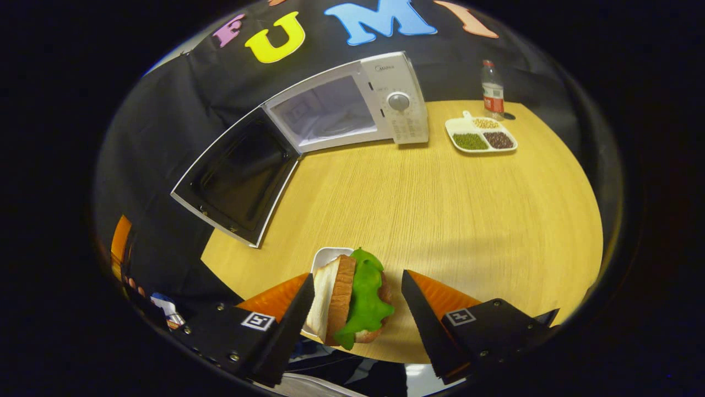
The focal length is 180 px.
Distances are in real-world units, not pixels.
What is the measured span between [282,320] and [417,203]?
261 millimetres

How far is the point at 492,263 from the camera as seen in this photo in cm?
17.0

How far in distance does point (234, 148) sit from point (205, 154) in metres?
0.08

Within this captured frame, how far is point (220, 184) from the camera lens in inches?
10.58

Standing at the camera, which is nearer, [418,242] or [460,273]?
[460,273]

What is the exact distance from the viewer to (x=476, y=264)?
0.18m

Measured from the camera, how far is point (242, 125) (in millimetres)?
321

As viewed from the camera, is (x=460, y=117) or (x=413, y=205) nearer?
(x=413, y=205)

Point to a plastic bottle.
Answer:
(492, 88)

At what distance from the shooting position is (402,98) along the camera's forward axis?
268mm

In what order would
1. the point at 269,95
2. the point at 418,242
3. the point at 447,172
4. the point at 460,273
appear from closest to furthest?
the point at 460,273
the point at 418,242
the point at 447,172
the point at 269,95

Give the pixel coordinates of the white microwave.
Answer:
[352, 102]

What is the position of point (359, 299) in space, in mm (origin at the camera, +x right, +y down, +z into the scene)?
(4, 88, 122)

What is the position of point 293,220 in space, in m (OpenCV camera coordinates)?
(-0.127, 0.044, 0.357)

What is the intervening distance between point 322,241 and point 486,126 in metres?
0.47

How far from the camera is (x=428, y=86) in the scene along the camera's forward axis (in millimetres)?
466

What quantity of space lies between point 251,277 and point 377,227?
0.935 feet

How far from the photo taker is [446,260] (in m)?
0.20

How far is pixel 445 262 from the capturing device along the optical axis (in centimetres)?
20.2

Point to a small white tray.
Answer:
(327, 259)
